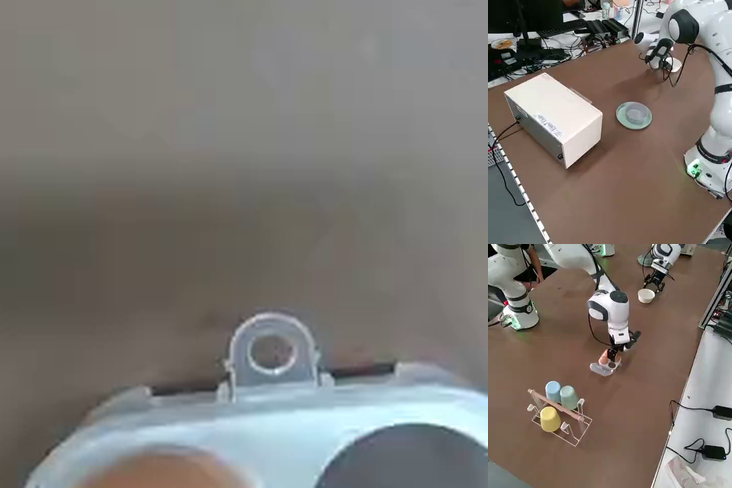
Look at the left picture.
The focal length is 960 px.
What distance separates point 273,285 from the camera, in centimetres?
20.6 centimetres
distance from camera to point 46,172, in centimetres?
20.4 centimetres
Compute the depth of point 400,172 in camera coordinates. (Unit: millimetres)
205 millimetres
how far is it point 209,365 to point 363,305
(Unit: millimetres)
35 millimetres
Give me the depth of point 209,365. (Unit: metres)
0.208 metres
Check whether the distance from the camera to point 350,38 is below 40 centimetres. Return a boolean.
True
